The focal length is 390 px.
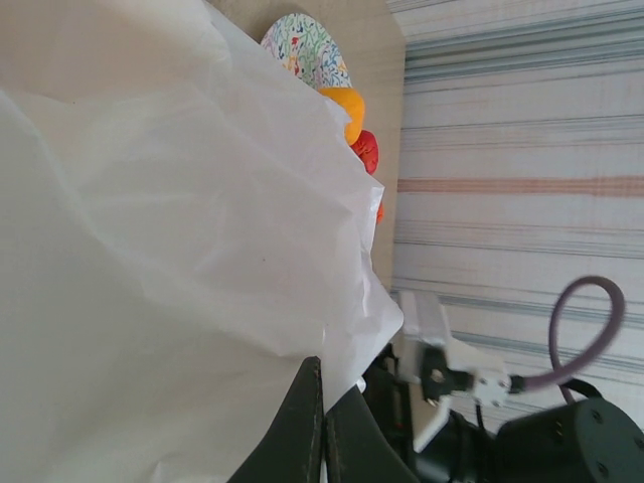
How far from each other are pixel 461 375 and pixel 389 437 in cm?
5.8

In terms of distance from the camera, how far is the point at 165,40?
0.239 m

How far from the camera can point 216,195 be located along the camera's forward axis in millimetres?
268

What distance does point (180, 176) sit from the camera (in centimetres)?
26.1

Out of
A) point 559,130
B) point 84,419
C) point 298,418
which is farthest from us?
point 559,130

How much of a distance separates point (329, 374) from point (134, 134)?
0.216 meters

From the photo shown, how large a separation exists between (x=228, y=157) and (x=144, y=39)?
3.31 inches

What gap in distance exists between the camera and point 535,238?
70.6cm

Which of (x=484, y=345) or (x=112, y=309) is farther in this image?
(x=484, y=345)

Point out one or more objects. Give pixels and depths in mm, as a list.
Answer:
- plastic bag [151,252]: 252 mm

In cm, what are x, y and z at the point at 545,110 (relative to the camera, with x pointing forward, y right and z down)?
(69.4, 40.7, -23.0)

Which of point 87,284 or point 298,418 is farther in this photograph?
point 87,284

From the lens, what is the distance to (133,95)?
0.239m

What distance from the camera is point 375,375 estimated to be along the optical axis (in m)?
0.258

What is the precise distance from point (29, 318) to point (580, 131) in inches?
31.41

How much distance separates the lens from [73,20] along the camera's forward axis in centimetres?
20.7

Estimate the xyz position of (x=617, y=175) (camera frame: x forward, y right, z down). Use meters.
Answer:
(0.649, 0.501, -0.106)

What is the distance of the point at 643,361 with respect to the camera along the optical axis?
637 mm
